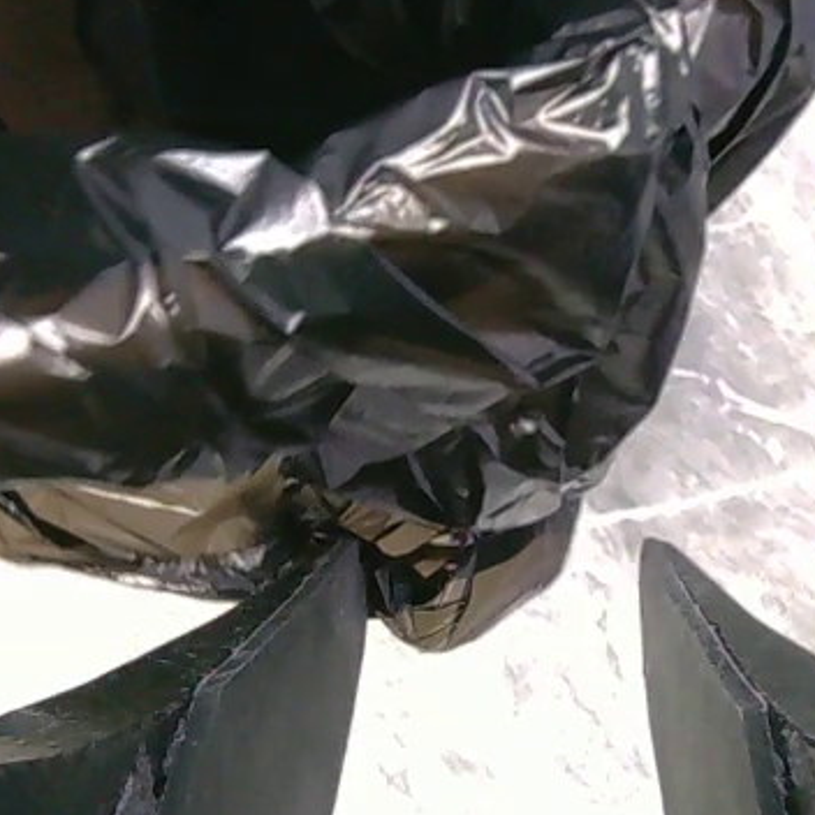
Please report the distance between the lens and the black plastic trash bag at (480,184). (Unit: meters) 0.088 meters
